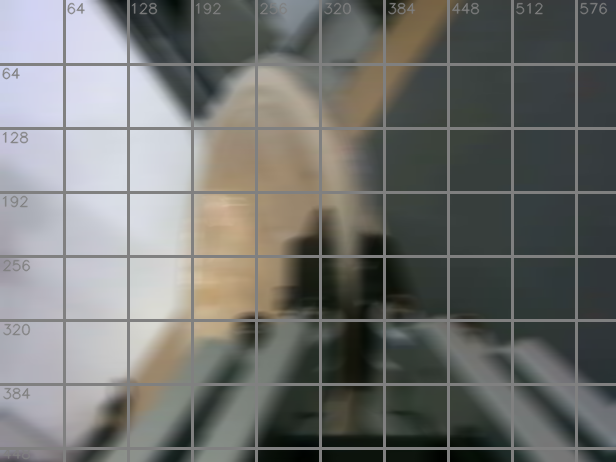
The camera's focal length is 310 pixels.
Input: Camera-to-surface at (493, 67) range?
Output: 30.5 cm
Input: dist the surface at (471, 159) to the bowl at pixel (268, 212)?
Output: 17.5 cm
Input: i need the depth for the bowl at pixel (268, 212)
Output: 18.6 cm
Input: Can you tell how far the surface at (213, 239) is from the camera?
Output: 20.7 cm
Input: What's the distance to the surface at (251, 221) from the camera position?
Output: 19.5 cm
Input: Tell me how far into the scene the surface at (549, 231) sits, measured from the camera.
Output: 17.5 cm
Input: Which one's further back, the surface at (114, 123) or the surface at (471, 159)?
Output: The surface at (114, 123)
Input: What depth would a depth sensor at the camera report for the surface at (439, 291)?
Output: 20.5 cm
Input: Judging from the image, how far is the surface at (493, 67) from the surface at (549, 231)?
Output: 18.5 cm
